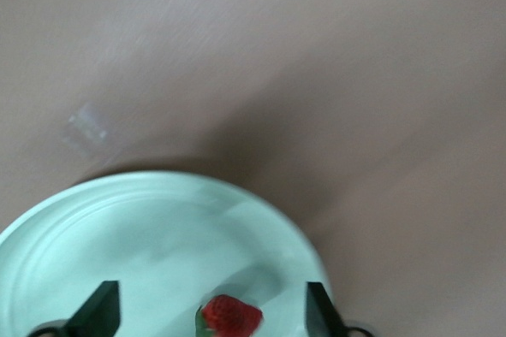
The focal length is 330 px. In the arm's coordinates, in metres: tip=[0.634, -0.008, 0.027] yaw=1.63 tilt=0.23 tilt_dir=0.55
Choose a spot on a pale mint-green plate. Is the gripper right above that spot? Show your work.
Pale mint-green plate: pixel (62, 239)
Where the gripper would land: (211, 259)
Gap right in the picture ≈ -0.078 m
Gap up in the picture ≈ 0.022 m
Picture right, in the arm's axes = (cos(yaw), sin(yaw)) = (cos(1.63), sin(1.63)) = (-0.059, 0.998)
Picture up, in the arm's axes = (-sin(yaw), cos(yaw)) = (-0.998, -0.059)
Move = gap right · picture right + gap up · picture up = -0.078 · (-0.059, 0.998) + 0.022 · (-0.998, -0.059) = (-0.017, -0.079) m
Goal = tip + move = (0.634, -0.008) + (-0.017, -0.079) = (0.617, -0.087) m
Distance to move = √((-0.017)² + (-0.079)²) = 0.081 m
Lined up (within 0.02 m)? 0.081 ≥ 0.02, so no
